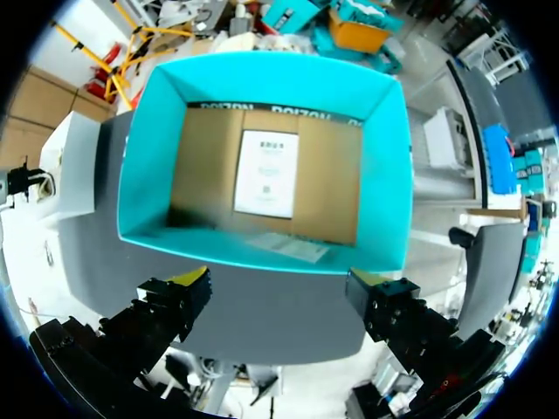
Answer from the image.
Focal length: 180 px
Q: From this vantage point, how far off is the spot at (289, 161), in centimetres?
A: 34.3
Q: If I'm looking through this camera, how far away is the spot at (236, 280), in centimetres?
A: 34.9
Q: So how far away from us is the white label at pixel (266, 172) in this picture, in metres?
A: 0.343
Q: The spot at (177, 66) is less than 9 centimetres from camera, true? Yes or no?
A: No.
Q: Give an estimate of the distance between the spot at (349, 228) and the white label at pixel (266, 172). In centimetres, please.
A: 19.2
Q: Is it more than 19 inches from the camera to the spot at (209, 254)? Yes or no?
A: No.
